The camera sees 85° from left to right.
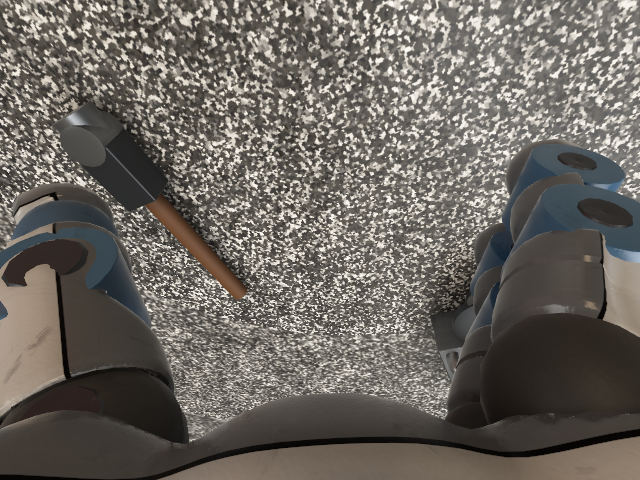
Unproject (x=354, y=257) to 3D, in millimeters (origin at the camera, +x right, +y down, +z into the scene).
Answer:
(39, 20, 399)

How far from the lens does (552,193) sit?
0.245 ft

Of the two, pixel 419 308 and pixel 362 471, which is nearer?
pixel 362 471

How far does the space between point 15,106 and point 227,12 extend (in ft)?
0.701

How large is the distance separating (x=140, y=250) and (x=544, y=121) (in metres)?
0.431

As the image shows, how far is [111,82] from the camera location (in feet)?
0.946

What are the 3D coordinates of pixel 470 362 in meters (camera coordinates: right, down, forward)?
(0.036, 0.029, 0.083)

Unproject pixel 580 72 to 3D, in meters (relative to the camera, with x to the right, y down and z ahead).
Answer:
(0.196, -0.126, 0.263)

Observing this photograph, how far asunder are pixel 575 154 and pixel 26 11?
361 millimetres

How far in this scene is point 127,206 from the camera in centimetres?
32.6

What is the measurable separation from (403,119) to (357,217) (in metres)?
0.109

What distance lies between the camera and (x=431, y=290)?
42.7 centimetres

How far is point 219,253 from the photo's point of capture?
1.337 feet

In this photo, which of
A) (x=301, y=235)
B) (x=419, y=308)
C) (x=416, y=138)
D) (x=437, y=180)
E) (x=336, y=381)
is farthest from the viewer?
(x=336, y=381)

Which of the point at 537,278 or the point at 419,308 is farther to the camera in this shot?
the point at 419,308

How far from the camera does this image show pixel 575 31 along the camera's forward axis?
9.70 inches

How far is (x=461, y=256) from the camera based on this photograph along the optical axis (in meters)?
0.388

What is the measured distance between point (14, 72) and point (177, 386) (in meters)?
0.527

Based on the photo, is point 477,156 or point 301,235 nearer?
point 477,156

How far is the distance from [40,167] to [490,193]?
0.442m

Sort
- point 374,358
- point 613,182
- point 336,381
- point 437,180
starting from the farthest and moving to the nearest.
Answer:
1. point 336,381
2. point 374,358
3. point 437,180
4. point 613,182

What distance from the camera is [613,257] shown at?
63 mm

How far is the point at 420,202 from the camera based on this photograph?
0.346 metres
